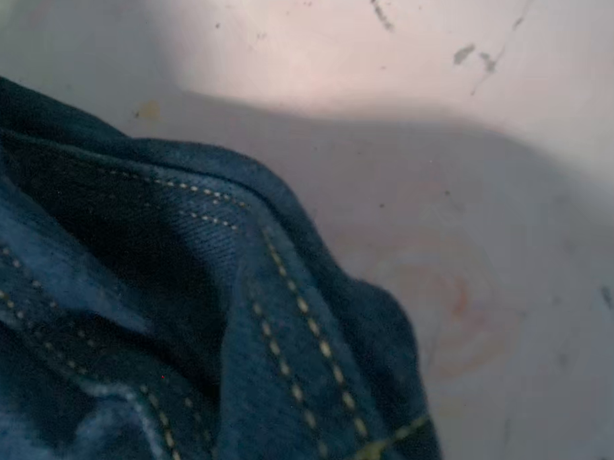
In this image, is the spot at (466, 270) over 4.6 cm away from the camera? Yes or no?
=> yes
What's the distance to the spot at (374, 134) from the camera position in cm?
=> 12 cm
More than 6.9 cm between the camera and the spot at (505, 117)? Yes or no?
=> yes
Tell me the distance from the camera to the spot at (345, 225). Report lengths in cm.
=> 12 cm
